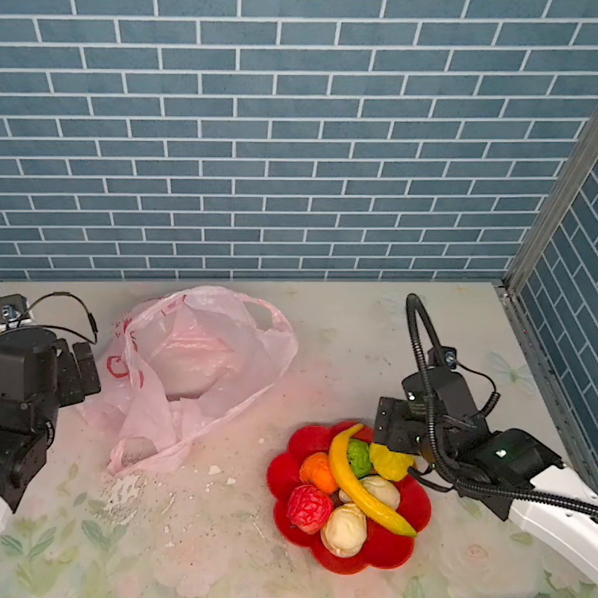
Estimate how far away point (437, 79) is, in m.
0.92
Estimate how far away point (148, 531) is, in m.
0.89
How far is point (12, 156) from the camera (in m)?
1.03
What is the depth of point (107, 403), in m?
0.92
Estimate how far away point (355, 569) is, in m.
0.80
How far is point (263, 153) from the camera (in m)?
1.02
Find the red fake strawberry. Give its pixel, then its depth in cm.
(308, 506), 83.3 cm
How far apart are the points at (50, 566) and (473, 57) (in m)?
1.04
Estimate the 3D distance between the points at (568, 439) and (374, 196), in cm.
58.0
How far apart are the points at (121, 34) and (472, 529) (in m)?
0.96
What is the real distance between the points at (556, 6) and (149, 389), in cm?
85.7
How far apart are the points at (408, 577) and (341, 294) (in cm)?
59.5
